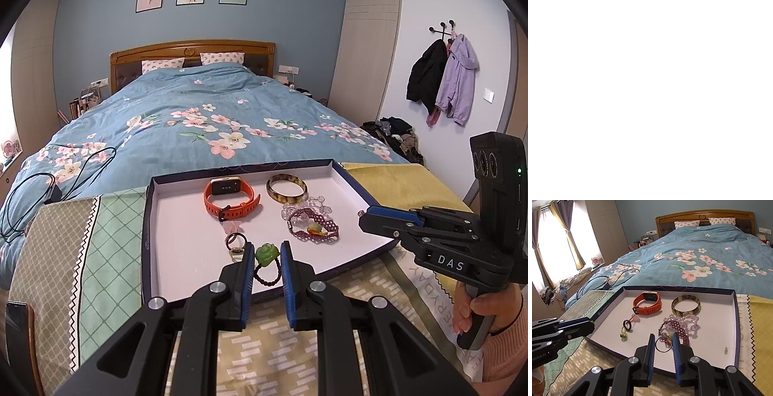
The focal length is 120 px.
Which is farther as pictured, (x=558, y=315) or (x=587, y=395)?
(x=558, y=315)

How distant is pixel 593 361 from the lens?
0.195m

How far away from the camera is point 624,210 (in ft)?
7.364

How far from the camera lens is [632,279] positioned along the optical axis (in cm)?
59.6

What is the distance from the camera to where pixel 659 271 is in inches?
22.24

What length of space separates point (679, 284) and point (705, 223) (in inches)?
69.91

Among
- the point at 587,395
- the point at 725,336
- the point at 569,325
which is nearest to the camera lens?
the point at 587,395

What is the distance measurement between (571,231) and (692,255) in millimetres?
2511

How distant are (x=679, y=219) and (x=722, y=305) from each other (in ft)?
7.035

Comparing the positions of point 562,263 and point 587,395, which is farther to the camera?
point 562,263

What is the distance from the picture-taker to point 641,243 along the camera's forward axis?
2350 mm

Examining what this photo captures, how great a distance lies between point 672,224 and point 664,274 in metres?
1.871

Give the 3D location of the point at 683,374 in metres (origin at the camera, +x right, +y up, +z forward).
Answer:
(0.019, -0.049, 0.066)

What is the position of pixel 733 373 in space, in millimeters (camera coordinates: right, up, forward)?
(51, -47, 53)

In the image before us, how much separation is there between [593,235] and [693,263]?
7.537 feet

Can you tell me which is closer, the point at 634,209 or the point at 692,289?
the point at 692,289

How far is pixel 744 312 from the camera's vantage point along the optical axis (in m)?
0.190

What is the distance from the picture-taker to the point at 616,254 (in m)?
2.566

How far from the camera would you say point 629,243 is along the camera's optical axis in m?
2.773

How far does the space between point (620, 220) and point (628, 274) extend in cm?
241.7

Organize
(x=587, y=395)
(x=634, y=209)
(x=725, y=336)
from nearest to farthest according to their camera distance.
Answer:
(x=587, y=395) < (x=725, y=336) < (x=634, y=209)

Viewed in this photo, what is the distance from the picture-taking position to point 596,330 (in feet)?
0.881

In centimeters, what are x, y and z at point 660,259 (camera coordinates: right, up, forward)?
(4.6, 23.3, 70.3)
